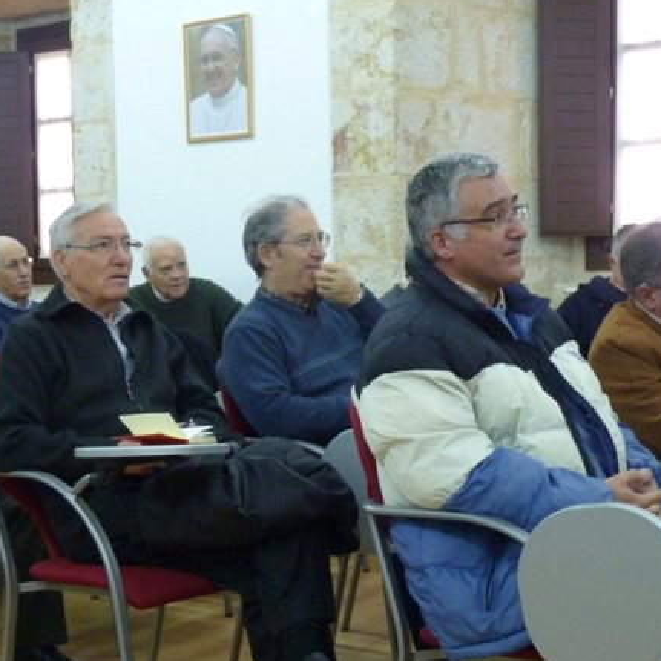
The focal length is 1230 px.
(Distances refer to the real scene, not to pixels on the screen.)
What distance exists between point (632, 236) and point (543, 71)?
309cm

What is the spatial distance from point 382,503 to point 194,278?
3.43 m

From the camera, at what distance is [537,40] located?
572cm

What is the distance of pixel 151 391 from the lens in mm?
2865

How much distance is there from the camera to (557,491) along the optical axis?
194 centimetres

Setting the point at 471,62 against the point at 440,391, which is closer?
the point at 440,391

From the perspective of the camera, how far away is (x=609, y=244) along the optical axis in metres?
5.70

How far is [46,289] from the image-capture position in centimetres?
750

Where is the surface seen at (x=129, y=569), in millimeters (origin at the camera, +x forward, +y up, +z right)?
(2471, -486, -408)

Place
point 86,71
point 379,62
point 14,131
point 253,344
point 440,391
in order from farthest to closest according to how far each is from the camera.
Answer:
point 14,131
point 86,71
point 379,62
point 253,344
point 440,391

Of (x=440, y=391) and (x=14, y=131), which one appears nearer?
(x=440, y=391)

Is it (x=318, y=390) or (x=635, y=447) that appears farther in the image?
(x=318, y=390)

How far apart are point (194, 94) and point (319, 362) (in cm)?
272

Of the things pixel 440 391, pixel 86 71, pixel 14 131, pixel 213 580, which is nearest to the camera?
pixel 440 391

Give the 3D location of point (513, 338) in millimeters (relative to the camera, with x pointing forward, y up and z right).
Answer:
(2190, -14, 324)

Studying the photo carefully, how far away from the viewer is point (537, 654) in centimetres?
188

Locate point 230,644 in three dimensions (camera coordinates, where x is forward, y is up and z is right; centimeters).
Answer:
(339, -88, -28)

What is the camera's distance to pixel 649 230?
272cm

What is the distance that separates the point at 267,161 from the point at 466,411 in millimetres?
3605

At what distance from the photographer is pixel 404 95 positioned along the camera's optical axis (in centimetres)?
514

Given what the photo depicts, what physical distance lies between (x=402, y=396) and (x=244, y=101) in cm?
372

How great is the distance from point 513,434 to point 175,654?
5.12 feet

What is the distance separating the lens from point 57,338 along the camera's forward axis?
8.99 ft
